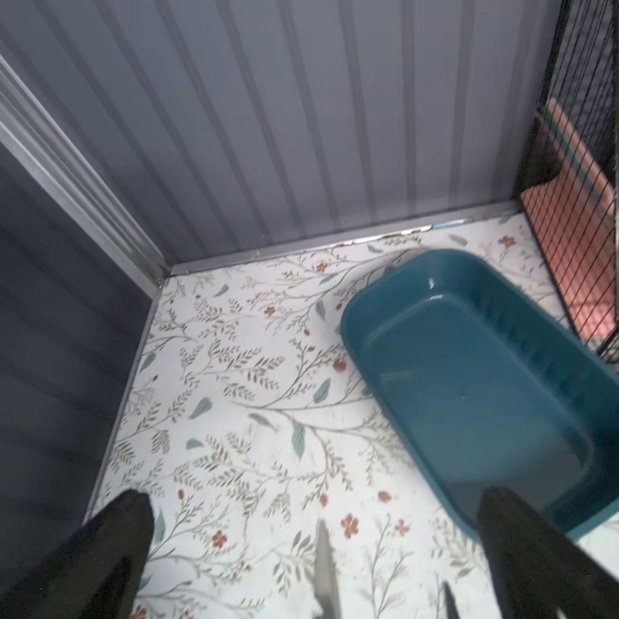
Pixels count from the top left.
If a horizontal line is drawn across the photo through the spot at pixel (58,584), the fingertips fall above it.
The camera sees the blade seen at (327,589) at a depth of 29.5 cm.
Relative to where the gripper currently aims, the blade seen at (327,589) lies 1.4 cm to the right and 24.6 cm down.
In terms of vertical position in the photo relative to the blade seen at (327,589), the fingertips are further up.
